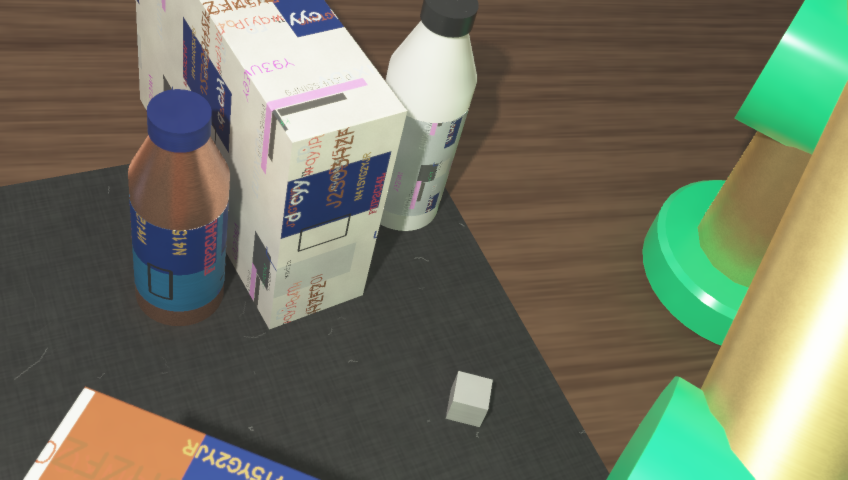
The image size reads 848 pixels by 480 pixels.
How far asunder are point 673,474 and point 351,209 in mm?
224

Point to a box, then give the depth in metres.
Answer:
(284,138), 0.457 metres

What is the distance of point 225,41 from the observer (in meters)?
0.486

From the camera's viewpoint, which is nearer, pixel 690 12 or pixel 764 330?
pixel 764 330

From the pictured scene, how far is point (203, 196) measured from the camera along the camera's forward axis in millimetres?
484

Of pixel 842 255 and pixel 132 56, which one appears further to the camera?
pixel 132 56

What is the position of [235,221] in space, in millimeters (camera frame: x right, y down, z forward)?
(-109, -11, 562)

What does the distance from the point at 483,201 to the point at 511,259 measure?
0.051 m

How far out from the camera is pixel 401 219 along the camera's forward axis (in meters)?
0.628

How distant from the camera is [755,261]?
59.9 cm

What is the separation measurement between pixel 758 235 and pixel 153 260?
1.153 ft

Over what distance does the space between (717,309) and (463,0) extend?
0.812ft

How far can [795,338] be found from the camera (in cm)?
37.8

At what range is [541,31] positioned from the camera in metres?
0.800

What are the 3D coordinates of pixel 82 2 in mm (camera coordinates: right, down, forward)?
(-251, -175, 717)

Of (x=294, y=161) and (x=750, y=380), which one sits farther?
(x=294, y=161)

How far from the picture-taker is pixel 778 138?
0.541m

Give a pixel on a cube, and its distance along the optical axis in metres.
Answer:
[469,399], 0.542 metres

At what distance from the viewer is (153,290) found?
53.6 cm
